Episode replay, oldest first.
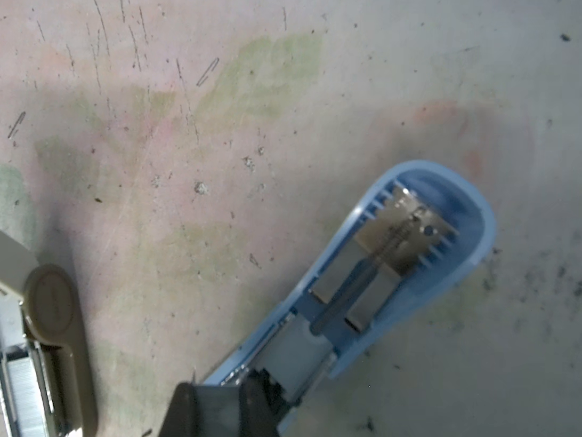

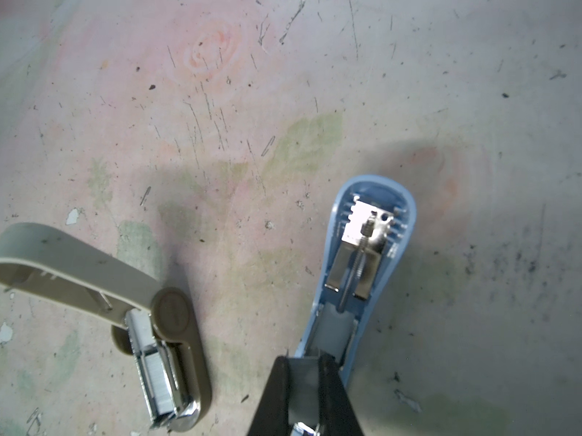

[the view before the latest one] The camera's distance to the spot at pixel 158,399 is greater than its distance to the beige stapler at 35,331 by 0.022 m.
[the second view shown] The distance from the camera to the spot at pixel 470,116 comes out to 0.112 m.
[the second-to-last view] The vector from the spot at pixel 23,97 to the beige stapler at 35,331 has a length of 0.093 m.
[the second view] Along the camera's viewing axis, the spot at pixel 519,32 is 0.111 m out.
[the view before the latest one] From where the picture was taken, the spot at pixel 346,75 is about 0.130 m away.
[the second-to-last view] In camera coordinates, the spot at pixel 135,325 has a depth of 0.126 m.
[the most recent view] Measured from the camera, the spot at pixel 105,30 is 0.194 m away.
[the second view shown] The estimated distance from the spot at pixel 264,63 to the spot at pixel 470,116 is 0.112 m.
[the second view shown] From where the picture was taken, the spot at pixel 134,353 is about 0.125 m away.
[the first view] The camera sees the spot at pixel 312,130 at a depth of 0.129 m.
